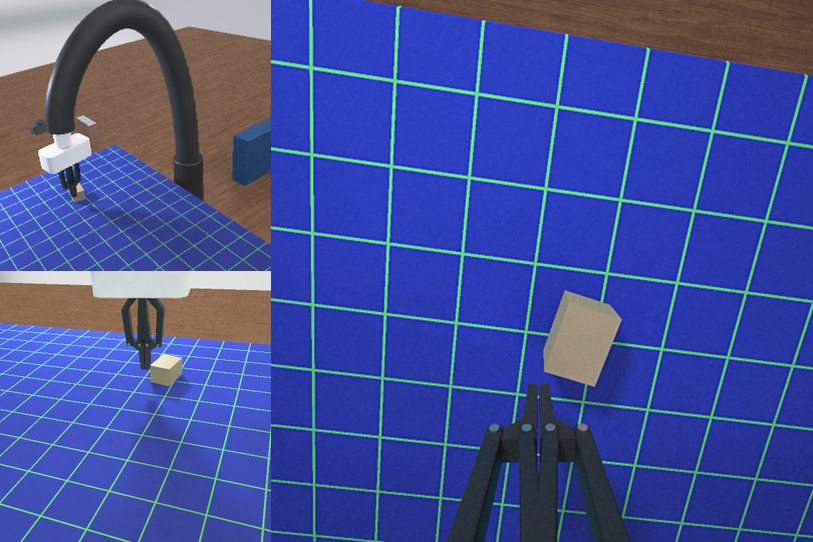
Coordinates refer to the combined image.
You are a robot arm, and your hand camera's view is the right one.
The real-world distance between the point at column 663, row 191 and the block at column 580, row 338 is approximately 10.6 centimeters.
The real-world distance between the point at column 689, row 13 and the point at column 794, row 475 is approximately 134.5 centimeters.
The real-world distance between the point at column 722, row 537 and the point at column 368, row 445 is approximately 29.1 centimeters.
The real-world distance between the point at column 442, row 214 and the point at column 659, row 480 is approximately 25.5 centimeters.
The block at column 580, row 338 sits 16.8 centimeters from the camera.
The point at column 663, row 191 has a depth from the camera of 18.0 centimeters.
